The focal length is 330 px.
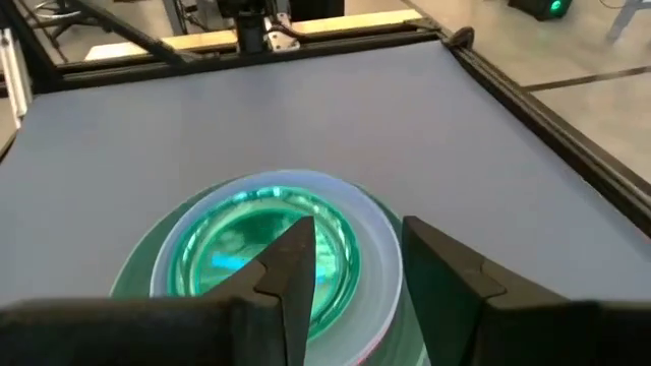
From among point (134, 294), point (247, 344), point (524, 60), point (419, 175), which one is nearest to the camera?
point (247, 344)

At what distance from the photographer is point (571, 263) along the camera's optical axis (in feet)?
1.04

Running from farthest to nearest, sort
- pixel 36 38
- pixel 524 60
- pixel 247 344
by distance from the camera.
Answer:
pixel 524 60
pixel 36 38
pixel 247 344

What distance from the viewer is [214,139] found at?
18.48 inches

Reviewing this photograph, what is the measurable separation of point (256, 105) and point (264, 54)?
0.492 feet

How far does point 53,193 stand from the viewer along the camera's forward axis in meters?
0.40

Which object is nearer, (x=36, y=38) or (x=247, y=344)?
(x=247, y=344)

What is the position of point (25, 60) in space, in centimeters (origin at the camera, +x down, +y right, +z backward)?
(-19.8, -48.6, -53.2)

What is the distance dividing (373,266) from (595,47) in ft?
11.88

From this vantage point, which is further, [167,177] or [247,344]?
[167,177]

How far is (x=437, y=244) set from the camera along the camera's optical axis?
0.08m

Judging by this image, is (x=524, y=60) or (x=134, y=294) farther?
(x=524, y=60)

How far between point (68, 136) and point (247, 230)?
0.37 meters

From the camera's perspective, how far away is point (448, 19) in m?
3.25

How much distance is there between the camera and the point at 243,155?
0.44 meters

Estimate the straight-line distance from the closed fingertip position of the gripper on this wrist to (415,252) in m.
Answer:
0.02

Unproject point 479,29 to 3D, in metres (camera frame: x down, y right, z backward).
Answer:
(-1.430, 1.442, -3.071)

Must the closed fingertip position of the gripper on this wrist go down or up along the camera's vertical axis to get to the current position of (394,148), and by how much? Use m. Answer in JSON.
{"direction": "up", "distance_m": 0.064}

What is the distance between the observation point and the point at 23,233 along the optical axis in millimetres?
359

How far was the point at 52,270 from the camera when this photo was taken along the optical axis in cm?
32.3

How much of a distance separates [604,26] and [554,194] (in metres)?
3.84

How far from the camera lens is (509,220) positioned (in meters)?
0.36

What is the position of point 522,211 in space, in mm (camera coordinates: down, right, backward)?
(33, 218, -364)

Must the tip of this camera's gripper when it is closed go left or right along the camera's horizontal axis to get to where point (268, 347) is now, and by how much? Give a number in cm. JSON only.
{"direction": "left", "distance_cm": 1.9}

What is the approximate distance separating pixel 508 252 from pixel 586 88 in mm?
2742

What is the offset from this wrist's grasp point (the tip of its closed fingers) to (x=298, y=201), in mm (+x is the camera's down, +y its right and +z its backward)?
(0, -37, -213)

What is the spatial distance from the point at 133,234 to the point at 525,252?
0.41m
